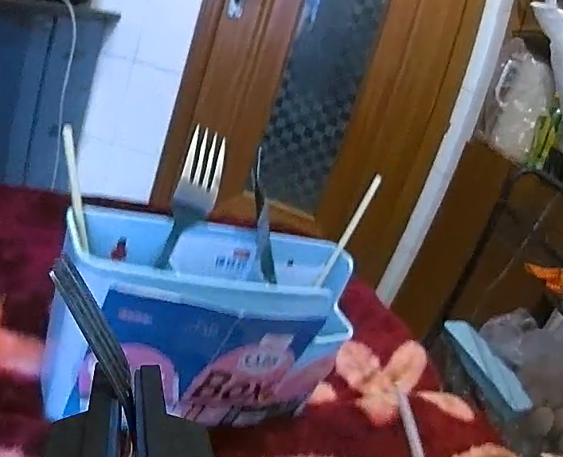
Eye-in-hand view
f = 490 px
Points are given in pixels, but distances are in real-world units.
Euclidean point <0, 70>–point <336, 419>:
0.99 meters
point <82, 60> to point <476, 281> dist:
1.23 meters
point <305, 161> distance from lens:
1.63 meters
more remote of point <476, 281> and point <196, 12>:
point <196, 12>
distant one of point <336, 419>, point <82, 60>:
point <82, 60>
